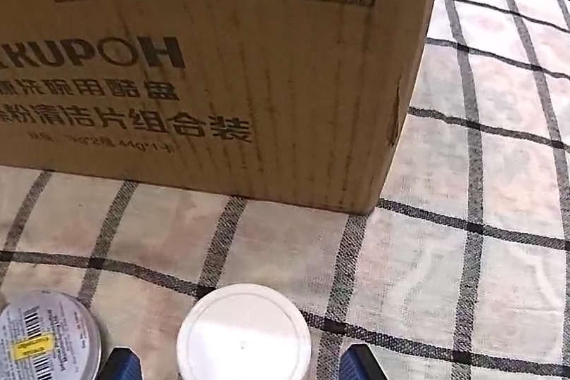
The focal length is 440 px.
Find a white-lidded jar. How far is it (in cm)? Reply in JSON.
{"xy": [244, 349], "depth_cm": 12.2}
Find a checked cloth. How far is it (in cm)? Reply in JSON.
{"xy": [549, 252], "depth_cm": 15.9}
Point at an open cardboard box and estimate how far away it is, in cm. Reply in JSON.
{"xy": [162, 41], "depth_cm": 10.6}
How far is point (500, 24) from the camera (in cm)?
22.2
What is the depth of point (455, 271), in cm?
16.2
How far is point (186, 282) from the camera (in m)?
0.175
